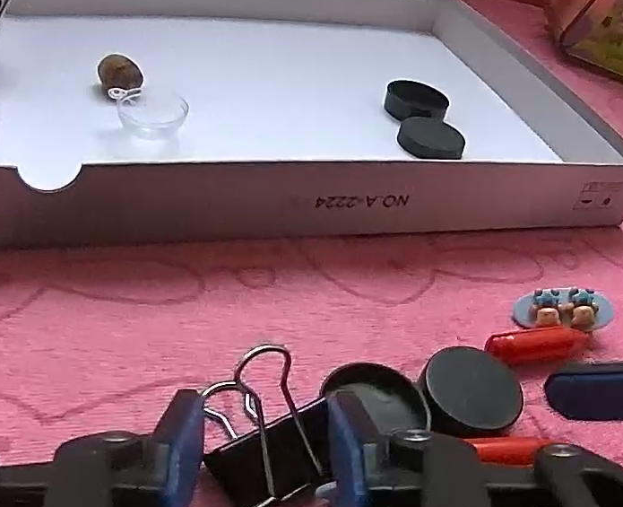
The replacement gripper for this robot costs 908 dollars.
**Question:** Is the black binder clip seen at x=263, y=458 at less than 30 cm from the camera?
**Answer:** Yes.

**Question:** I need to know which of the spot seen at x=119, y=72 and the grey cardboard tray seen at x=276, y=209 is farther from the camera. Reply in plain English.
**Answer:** Looks like the spot seen at x=119, y=72.

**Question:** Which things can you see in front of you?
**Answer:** I can see a shallow box holding a small clear bowl, a brown roundish object and two black discs, with a binder clip, more round black pieces, red objects, a dark blue object and a small oval piece with two figures outside it.

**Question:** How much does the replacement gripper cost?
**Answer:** 908 dollars

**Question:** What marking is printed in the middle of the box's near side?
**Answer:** Upside-down text reading NO.A-2224

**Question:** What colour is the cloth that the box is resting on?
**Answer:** The cloth is pink.

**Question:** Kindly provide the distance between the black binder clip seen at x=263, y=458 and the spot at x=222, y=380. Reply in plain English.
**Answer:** ~3.8 cm

